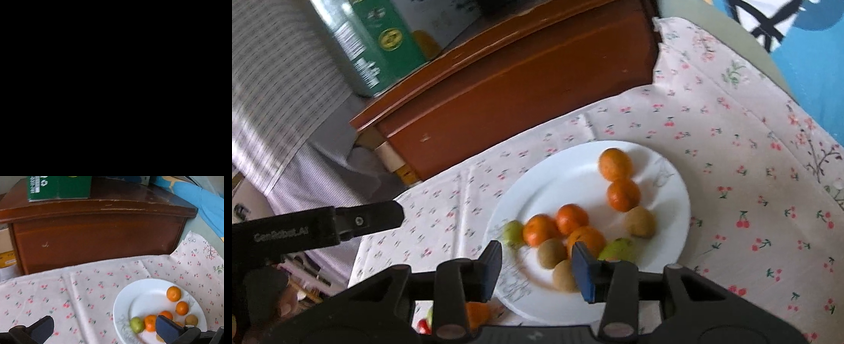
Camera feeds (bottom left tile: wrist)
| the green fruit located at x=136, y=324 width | 2.5 cm |
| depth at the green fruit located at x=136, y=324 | 26.8 cm |
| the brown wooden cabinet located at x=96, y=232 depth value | 34.6 cm |
